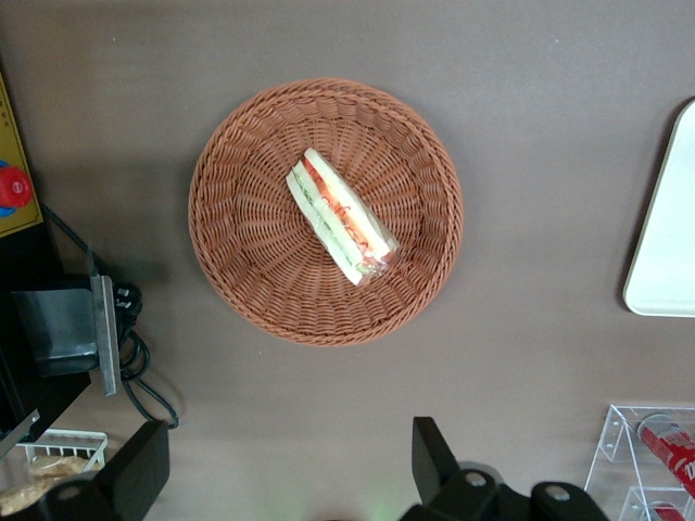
(1) I want to know how far pixel (154, 43) is from the basket at (234, 262). Give it in inches. No need to be exact. Number only.
Solution: 10
(2) Which one is farther, camera-wise: pixel (92, 264) or pixel (154, 43)?
Solution: pixel (92, 264)
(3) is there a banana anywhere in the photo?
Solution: no, there isn't one
(4) What is the direct line distance between pixel (92, 264) and the sandwich at (338, 216), in inches? No need to be exact. Number only.
Solution: 13
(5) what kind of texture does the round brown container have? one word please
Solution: woven
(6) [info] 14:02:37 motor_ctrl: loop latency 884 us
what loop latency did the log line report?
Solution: 884 us
(7) Between the sandwich at (338, 216) and the basket at (234, 262), which is at greater depth?
Solution: basket
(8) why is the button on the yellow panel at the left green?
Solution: it's red, not green
